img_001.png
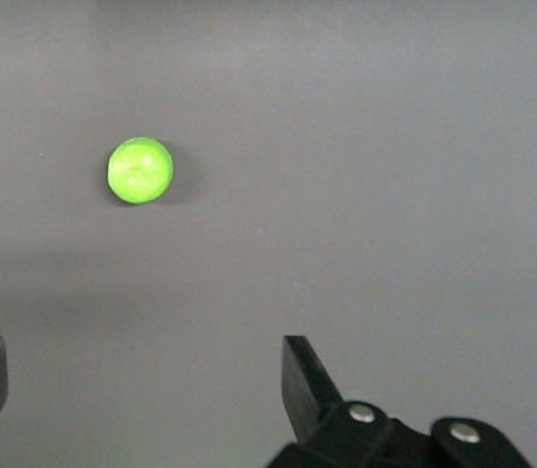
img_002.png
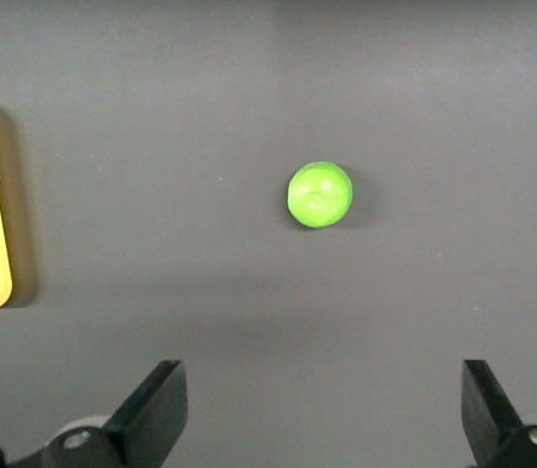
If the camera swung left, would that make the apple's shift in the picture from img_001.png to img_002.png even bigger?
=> yes
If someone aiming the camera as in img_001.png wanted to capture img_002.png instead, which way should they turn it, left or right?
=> left
